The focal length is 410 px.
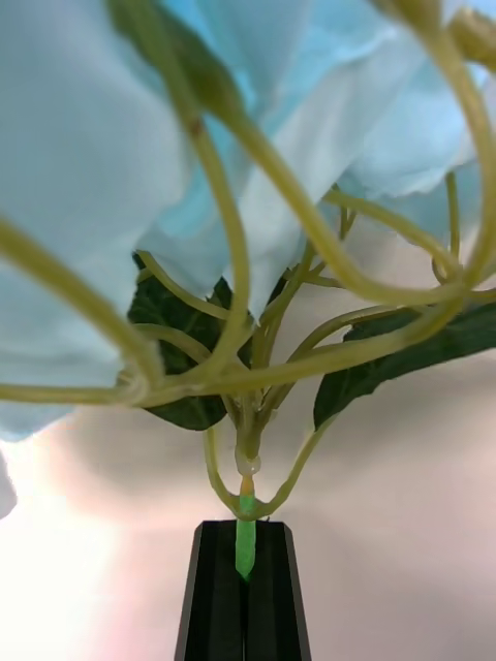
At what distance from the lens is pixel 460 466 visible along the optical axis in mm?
152

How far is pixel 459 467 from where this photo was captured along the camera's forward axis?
152 mm

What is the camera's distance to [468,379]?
149mm

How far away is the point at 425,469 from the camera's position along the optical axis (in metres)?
0.152

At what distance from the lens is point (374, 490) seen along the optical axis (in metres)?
0.152
